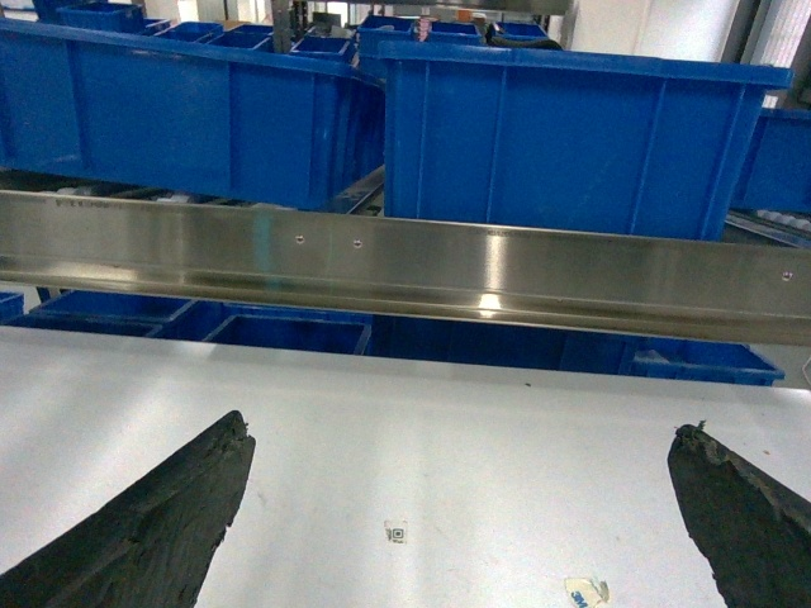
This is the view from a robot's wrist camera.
Operator: Relative to the hand, does the shiny steel rail at x=548, y=266 fall on the left or right?
Robot: Right.
Operator: Where does the blue bin at x=587, y=142 sit laterally compared with the fingertips?
Robot: Right: 5.4 inches.
Operator: What's the distance to the blue bin at x=587, y=142 from the camera position?
Robot: Approximately 17.8 inches.
Operator: What is the projected distance from the fingertips to the shiny steel rail at x=548, y=266 along the approach direction?
Robot: Approximately 13.0 inches.
